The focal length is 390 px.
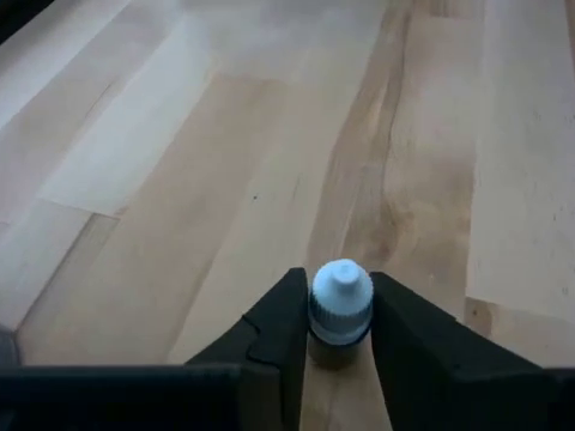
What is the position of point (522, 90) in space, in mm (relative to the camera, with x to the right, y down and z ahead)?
(114, -60, 182)

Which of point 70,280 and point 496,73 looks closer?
point 70,280

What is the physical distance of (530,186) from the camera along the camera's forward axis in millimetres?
151

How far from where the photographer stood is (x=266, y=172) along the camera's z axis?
6.49 inches

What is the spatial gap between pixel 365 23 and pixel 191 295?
18.2 centimetres

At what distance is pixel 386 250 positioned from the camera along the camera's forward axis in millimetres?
140

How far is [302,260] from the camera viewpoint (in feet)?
0.460

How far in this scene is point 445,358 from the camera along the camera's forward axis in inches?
2.35

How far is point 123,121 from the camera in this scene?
7.48 inches

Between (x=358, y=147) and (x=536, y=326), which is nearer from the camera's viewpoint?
(x=536, y=326)

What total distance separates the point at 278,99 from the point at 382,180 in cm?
6.8

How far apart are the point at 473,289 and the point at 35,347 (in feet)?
0.484

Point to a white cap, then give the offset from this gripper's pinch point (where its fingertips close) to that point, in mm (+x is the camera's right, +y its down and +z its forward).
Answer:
(342,291), offset (-2, -3, -24)

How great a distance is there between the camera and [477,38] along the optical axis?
208 mm

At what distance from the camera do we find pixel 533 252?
5.30 inches

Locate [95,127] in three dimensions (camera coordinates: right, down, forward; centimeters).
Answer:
(-9.2, -4.2, 18.9)

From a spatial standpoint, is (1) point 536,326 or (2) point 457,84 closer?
(1) point 536,326

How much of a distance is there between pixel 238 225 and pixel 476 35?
0.561 ft
